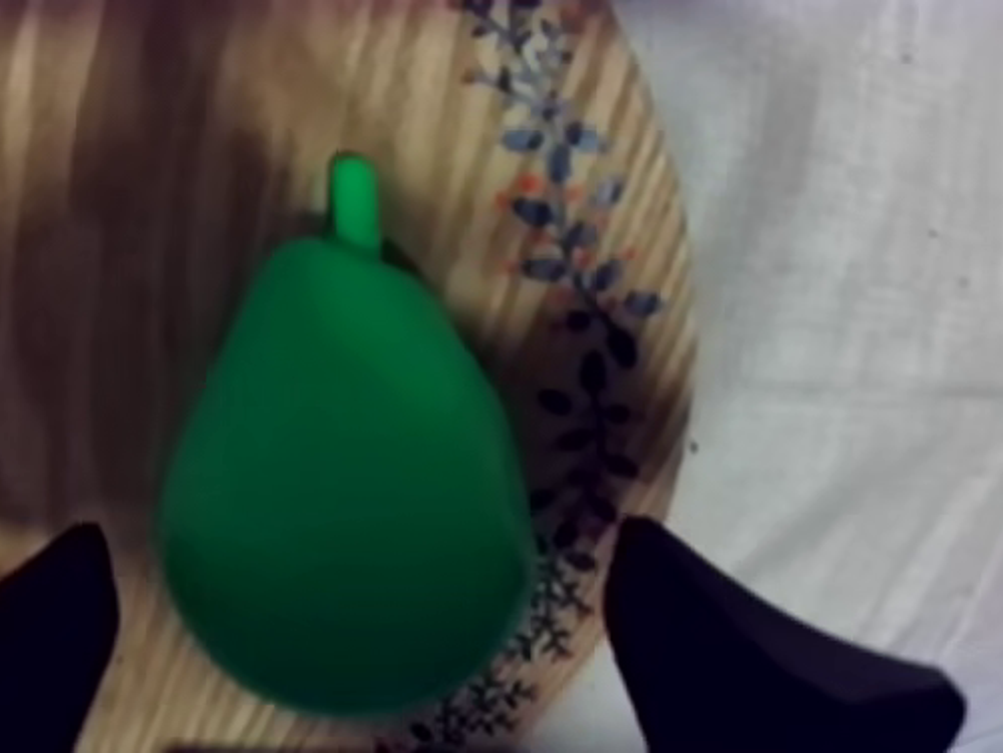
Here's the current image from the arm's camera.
From this photo, how wide is the green pear in centimetres?
6
